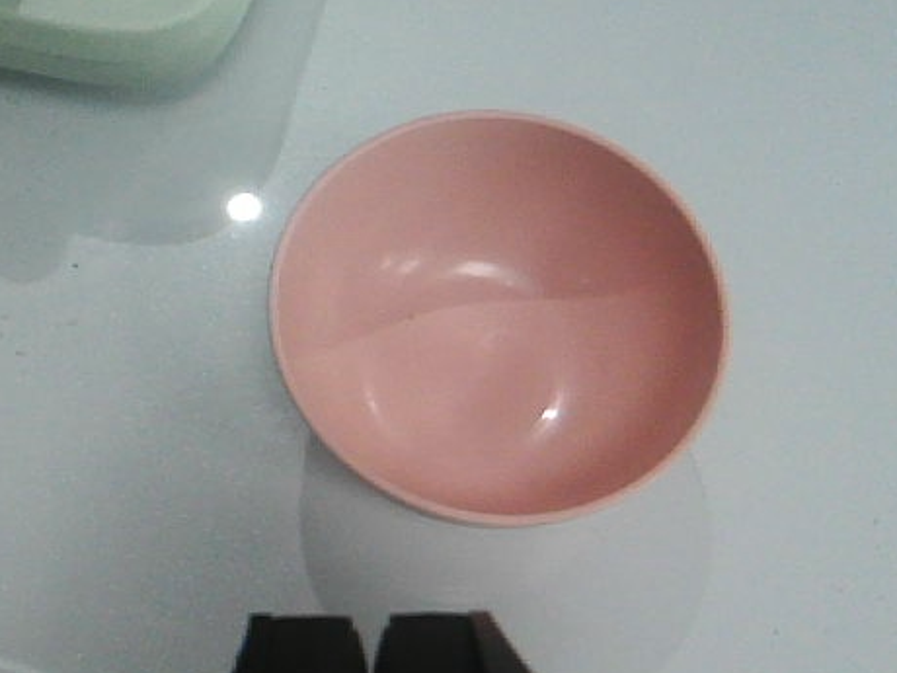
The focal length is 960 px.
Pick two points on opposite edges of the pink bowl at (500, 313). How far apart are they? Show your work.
Physical size: about 13.3 cm
Edges: (272, 317), (724, 317)
Size in the image = 724 - 272 = 452 px
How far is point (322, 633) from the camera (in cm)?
10.7
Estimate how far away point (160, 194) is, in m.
0.363
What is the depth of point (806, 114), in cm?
38.2
